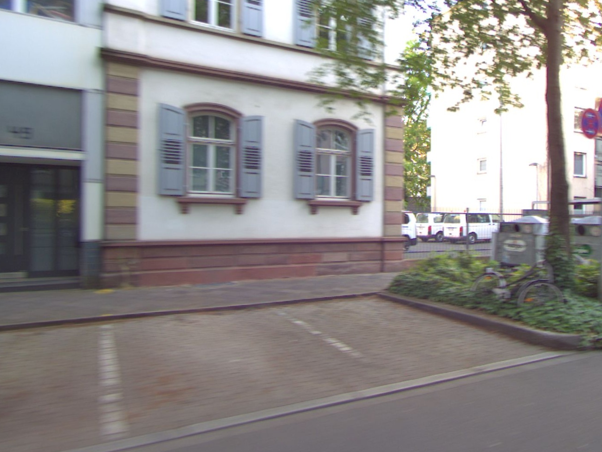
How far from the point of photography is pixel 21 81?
8.92 meters

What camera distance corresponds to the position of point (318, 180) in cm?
1209

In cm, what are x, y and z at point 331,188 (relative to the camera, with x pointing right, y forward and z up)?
(83, 1210, 95)

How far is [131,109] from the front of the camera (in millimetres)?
9505

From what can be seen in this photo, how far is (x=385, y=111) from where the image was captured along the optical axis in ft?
31.8

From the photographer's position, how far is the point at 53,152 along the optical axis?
9106 millimetres

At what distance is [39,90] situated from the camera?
9.02 m

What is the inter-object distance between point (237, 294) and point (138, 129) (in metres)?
3.85

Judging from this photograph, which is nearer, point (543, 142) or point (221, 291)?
point (543, 142)

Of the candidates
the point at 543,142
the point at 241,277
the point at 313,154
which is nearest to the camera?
the point at 543,142

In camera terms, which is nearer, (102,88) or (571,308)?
(571,308)

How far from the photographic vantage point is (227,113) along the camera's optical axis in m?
10.4

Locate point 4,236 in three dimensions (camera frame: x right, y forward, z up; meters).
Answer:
(-5.83, 9.77, -0.18)

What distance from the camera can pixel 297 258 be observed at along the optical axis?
11.1 meters

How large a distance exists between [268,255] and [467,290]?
490 centimetres

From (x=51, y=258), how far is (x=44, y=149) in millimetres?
2303

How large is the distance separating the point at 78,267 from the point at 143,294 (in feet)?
5.09

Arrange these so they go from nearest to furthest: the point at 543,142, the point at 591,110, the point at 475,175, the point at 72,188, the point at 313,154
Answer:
1. the point at 591,110
2. the point at 543,142
3. the point at 72,188
4. the point at 313,154
5. the point at 475,175

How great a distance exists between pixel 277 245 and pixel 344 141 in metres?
3.14

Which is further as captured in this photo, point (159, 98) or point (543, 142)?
point (159, 98)

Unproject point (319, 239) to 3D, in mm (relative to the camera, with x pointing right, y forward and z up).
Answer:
(465, 11259, -306)

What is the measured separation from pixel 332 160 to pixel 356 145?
0.93 m

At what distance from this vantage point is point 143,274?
31.9ft
